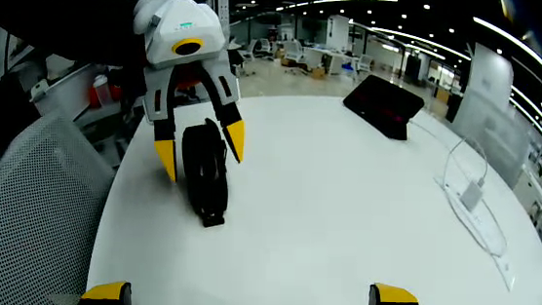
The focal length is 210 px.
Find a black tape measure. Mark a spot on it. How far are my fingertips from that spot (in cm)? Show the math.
Where the fingertips would meet: pixel (255, 277), depth ~ 12.5 cm
Black tape measure: pixel (203, 142), depth ~ 21.7 cm
Forward = object depth - fingertip depth = 21.7 - 12.5 = 9.2 cm
Right of the fingertips ~ -5.4 cm
Down from the fingertips ~ -10.6 cm
Total distance = sqrt(forward**2 + right**2 + down**2) = sqrt(9.2**2 + (-5.4)**2 + (-10.6)**2) = 15.0 cm
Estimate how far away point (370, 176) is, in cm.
29.0
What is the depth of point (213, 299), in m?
0.16
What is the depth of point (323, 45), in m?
4.05
